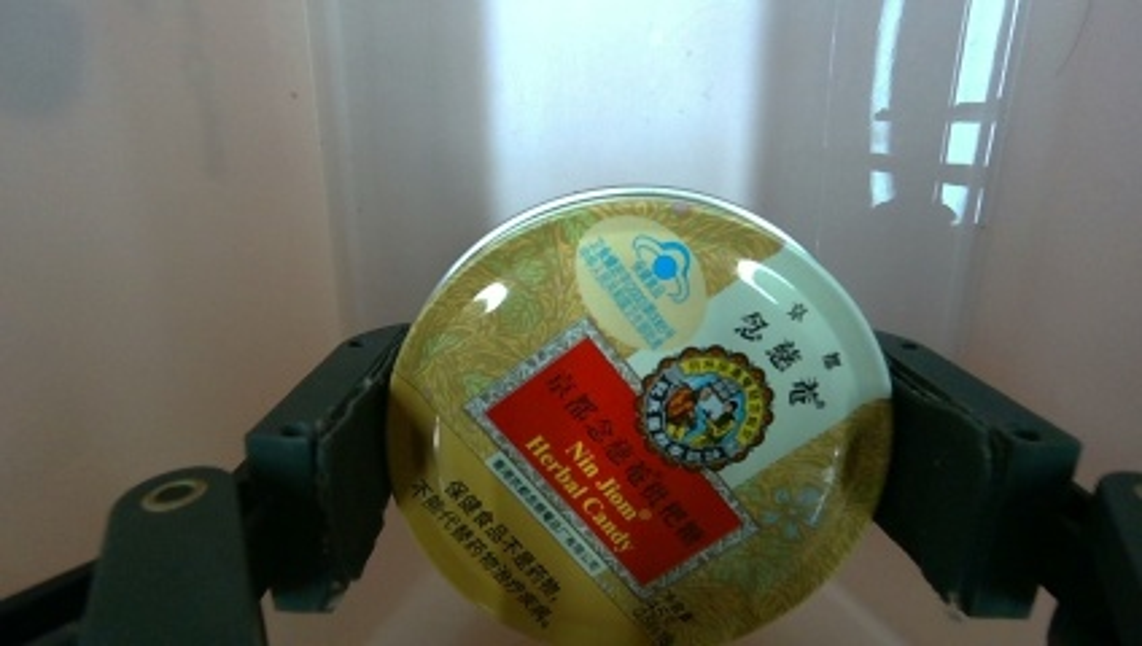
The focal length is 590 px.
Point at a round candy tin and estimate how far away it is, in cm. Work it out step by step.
Pixel: (639, 407)
Endpoints: (391, 415), (890, 415)
Span in pixels = 890 − 391 = 499 px
Physical span ≈ 6.1 cm
Distance = focal length × physical span ÷ span in pixels = 590 × 6.1 ÷ 499 = 7.2 cm
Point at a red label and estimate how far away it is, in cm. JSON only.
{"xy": [653, 507], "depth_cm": 7.2}
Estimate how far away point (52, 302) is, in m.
0.141
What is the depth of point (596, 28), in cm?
11.8
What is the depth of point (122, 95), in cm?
12.8
